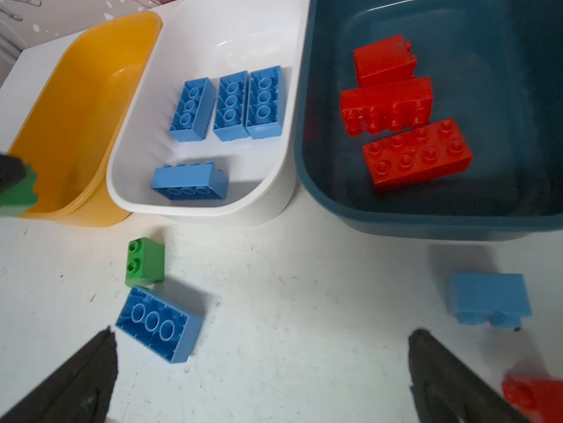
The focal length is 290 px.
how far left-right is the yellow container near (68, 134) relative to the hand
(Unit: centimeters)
24.8cm to the left
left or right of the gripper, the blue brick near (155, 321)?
Left
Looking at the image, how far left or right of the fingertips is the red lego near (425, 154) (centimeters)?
11.4cm to the right
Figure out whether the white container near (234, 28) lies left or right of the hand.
Left
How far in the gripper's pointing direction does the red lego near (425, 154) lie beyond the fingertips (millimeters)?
123mm
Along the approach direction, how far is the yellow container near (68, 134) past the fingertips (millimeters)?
303mm
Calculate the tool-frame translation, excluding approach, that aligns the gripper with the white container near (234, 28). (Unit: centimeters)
3.0cm to the left and 7.6cm up
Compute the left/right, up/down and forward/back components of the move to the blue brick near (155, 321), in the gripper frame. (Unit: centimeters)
8.4cm to the left, 11.5cm down and 10.0cm forward
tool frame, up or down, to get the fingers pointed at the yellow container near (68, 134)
Down
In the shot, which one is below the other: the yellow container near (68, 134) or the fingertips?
The fingertips
